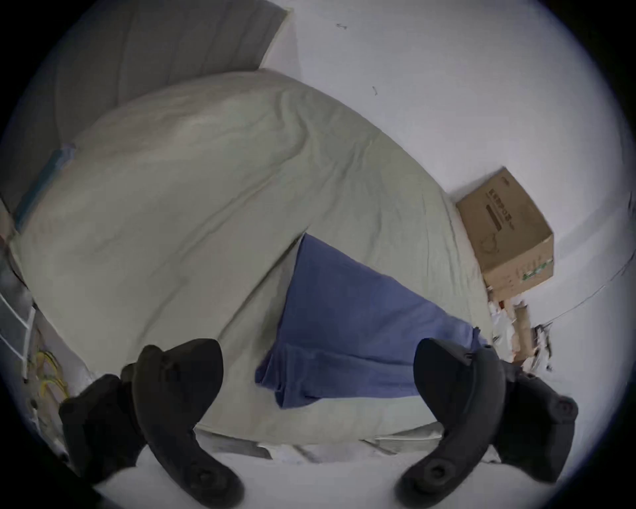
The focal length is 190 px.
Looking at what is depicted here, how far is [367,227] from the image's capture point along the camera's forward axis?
0.320 metres

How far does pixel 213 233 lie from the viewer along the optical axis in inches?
6.91

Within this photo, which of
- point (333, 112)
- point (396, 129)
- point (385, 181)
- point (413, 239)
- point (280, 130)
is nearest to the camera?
point (280, 130)

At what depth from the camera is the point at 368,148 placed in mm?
545

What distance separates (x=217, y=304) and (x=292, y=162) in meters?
0.255

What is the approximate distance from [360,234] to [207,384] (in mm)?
281

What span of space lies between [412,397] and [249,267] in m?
0.292

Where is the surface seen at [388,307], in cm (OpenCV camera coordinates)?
(10.0, 7.4, 24.9)

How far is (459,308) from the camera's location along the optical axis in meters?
0.407

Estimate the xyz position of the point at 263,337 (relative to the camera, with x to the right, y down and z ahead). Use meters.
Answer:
(-0.050, 0.075, 0.156)

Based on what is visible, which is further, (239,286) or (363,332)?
(363,332)

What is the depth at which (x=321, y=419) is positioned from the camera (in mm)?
141

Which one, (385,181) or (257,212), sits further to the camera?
(385,181)

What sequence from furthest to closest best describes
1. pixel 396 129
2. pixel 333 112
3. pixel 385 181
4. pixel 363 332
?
1. pixel 396 129
2. pixel 333 112
3. pixel 385 181
4. pixel 363 332

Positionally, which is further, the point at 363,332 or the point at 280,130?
the point at 280,130

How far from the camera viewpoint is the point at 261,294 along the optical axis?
175 mm

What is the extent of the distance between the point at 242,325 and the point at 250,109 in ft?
1.443

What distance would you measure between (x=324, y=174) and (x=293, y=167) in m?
0.062

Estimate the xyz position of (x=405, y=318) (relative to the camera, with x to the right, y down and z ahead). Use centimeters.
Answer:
(13.2, 9.6, 25.6)

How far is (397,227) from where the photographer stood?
15.00 inches

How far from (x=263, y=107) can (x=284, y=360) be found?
1.686 ft

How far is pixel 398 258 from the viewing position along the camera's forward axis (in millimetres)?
330

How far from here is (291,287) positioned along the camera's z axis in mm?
191
